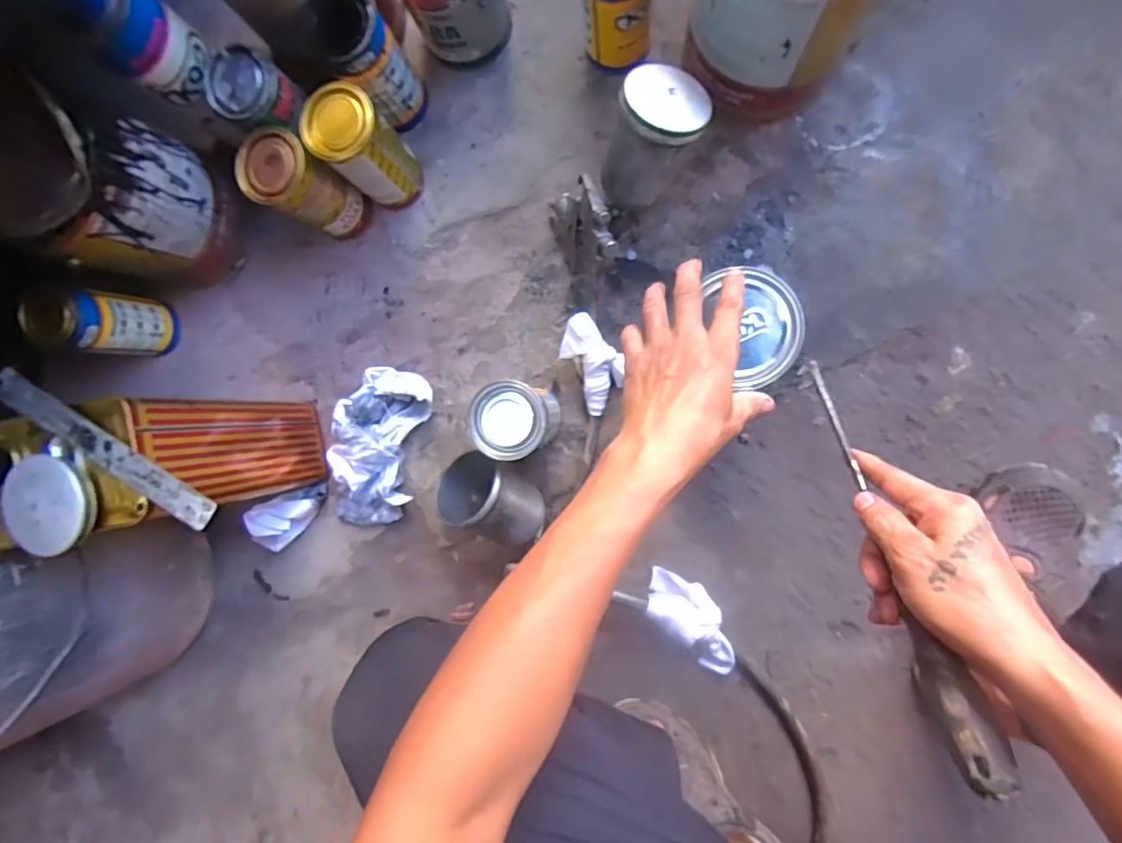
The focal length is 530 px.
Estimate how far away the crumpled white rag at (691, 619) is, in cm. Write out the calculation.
Endpoints: (650, 577), (735, 659)
Physical size ≈ 13.2 cm
Size in pixels = √((735 - 650)² + (659 - 577)²) = 118 px
Depth = focal length · physical size / size in pixels = 530 · 13.2 / 118 = 59.3 cm
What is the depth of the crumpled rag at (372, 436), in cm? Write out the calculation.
Endpoints: (391, 367), (355, 525)
Physical size ≈ 19.3 cm
Size in pixels = √((391 - 355)² + (525 - 367)²) = 162 px
Depth = focal length · physical size / size in pixels = 530 · 19.3 / 162 = 63.1 cm
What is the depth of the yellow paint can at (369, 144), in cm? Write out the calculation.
Endpoints: (314, 92), (403, 207)
Physical size ≈ 15.9 cm
Size in pixels = √((403 - 314)² + (207 - 92)²) = 145 px
Depth = focal length · physical size / size in pixels = 530 · 15.9 / 145 = 58.1 cm
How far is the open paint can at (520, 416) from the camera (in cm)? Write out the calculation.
Endpoints: (467, 419), (561, 419)
Physical size ≈ 10.0 cm
Size in pixels = 561 - 467 = 94 px
Depth = focal length · physical size / size in pixels = 530 · 10.0 / 94 = 56.4 cm
